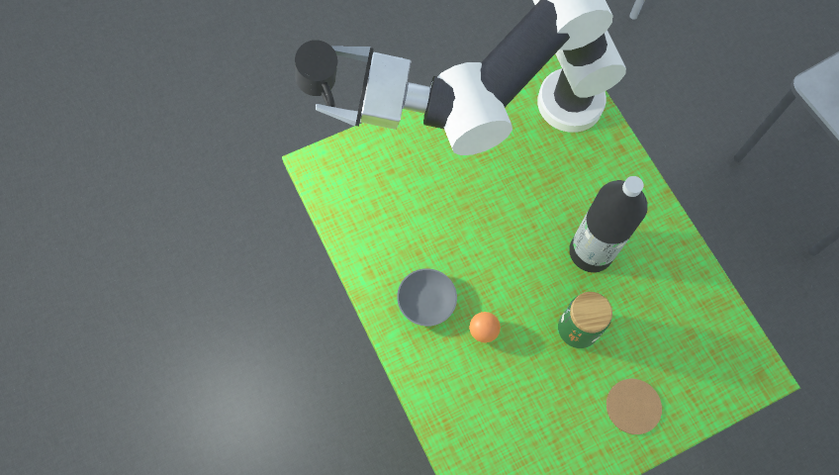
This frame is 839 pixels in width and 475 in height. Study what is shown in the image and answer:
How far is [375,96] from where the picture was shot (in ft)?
4.43

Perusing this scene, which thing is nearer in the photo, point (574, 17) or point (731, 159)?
point (574, 17)

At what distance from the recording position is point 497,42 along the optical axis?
2937 millimetres

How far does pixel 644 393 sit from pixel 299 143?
5.148ft

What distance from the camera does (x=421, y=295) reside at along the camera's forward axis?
161.3 centimetres

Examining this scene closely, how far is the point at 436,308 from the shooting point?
1.60 m

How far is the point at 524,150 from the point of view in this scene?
5.693 ft

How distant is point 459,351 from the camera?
158.0 centimetres

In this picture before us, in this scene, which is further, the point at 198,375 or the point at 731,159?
the point at 731,159

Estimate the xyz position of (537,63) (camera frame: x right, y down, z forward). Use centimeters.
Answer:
(19.2, -28.2, 138.3)

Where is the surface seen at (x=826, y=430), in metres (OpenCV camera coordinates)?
(1.190, 0.565, 2.489)

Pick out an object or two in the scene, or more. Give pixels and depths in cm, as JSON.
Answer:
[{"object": "jar", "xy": [585, 320], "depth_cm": 148.5}, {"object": "bowl", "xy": [426, 297], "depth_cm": 161.2}]

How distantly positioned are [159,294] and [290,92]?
791mm

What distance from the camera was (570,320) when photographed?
1503mm

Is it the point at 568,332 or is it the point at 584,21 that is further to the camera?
the point at 568,332

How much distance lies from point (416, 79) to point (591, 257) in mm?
1451

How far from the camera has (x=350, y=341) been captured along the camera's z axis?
2.54 metres

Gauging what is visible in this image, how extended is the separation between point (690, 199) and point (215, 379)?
158.5 cm
